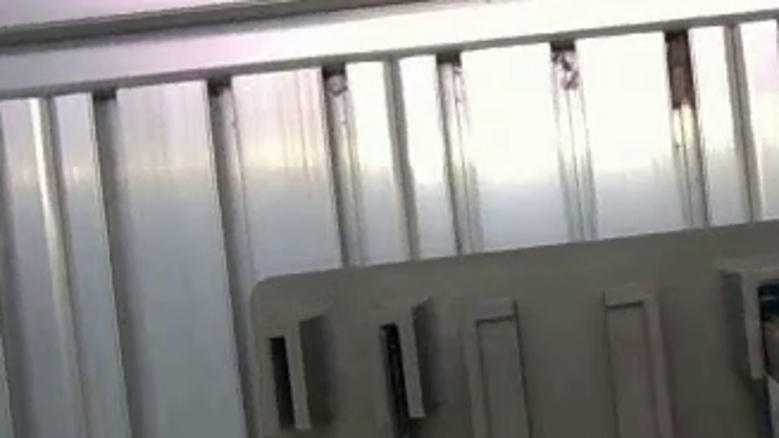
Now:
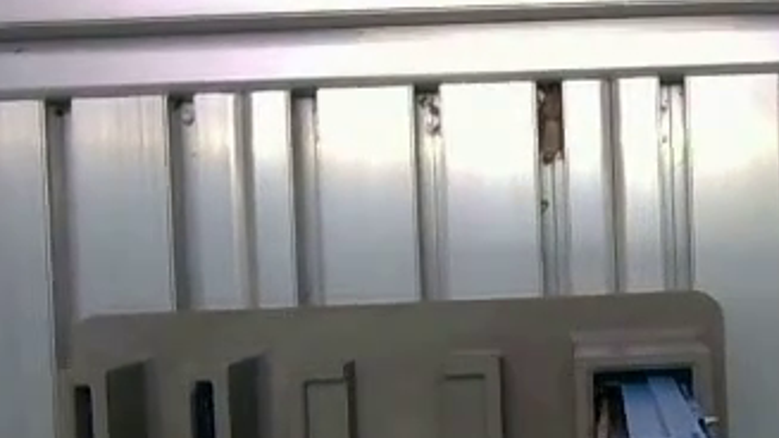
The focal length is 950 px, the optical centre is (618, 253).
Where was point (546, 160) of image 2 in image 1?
[676, 105]
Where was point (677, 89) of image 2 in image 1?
out of view
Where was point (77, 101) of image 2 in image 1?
[237, 78]
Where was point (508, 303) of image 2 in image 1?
[657, 237]
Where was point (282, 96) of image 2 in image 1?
[429, 61]
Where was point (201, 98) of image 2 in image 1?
[352, 68]
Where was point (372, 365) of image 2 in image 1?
[535, 303]
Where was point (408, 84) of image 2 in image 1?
[546, 42]
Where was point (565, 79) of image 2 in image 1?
[691, 27]
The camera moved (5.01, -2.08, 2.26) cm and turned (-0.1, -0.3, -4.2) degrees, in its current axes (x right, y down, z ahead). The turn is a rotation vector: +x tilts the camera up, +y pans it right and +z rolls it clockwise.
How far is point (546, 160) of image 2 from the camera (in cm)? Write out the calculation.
Match in image 1: (676, 105)
Lens distortion: small
Without the rotation = (676, 105) rotated by (0.1, 0.3, 4.2) degrees = (692, 108)
Shift in x = 692 - 546 = 146 px
Pixels from centre = 692 - 618 = 74 px
Depth = (focal length * move right - pixels from centre * move ahead) / shift = (950 * 5.01 - 74 * 2.26) / 146 = (4759.5 - 167.24) / 146 = 4592.26 / 146 = 31.5 cm
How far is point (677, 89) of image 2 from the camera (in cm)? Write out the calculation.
Match in image 1: out of view, so can't triangulate
Depth: about 31.4 cm
